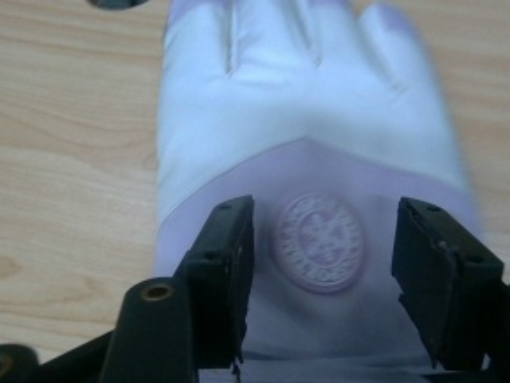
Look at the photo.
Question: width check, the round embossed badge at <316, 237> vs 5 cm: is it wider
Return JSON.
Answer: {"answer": false}

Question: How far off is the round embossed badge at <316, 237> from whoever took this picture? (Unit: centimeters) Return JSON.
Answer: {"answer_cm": 9.7}

